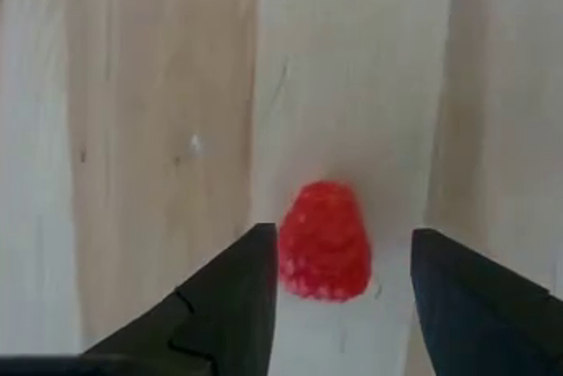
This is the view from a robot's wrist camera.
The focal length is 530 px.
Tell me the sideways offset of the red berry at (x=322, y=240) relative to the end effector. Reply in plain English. The TCP must translate sideways to align with the red berry at (x=322, y=240), by 0.5 centimetres to the left.
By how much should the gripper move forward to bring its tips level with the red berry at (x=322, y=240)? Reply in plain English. Ignoring sideways offset, the red berry at (x=322, y=240) is ahead of the fingertips along the gripper's pointing direction by 0.7 centimetres.
